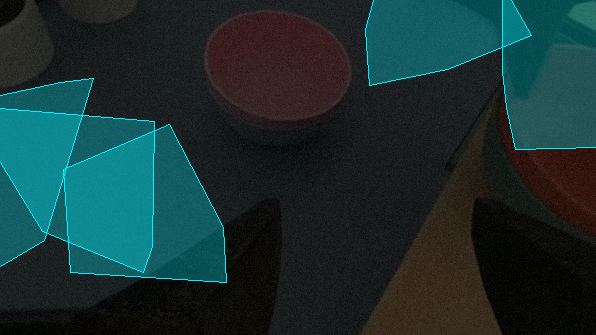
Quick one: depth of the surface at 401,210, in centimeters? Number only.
50.0
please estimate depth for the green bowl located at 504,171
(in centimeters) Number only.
29.1
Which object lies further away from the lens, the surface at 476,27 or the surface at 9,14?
surface at 476,27
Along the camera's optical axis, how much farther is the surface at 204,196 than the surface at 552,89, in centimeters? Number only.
15.6
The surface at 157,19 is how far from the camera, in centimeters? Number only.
60.9
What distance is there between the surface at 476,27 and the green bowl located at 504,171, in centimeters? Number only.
47.1
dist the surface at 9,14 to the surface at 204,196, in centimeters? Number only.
28.1
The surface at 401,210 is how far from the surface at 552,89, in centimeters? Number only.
21.6
